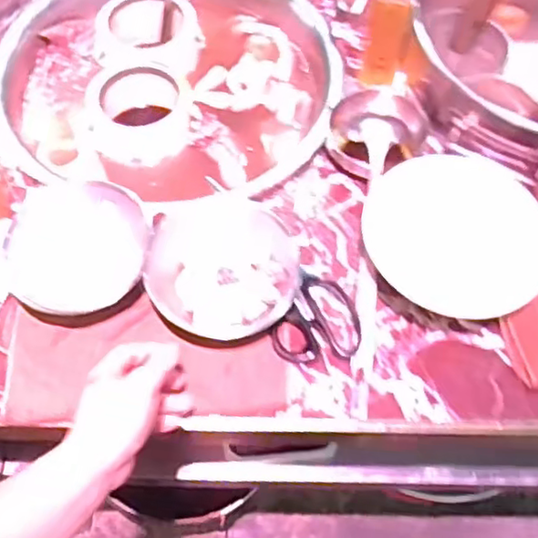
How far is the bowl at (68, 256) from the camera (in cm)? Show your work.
Edge pixels: (5, 248), (147, 248)
Real span ≈ 14.6 cm
Span in the image = 147 - 5 = 142 px
Focal length ≈ 640 px
Distance from the camera = focal length × real span / span in the image = 640 × 14.6 / 142 = 65.8 cm
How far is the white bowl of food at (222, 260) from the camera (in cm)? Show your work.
Edge pixels: (142, 274), (301, 274)
Real span ≈ 16.2 cm
Span in the image = 301 - 142 = 159 px
Distance from the camera = focal length × real span / span in the image = 640 × 16.2 / 159 = 65.2 cm
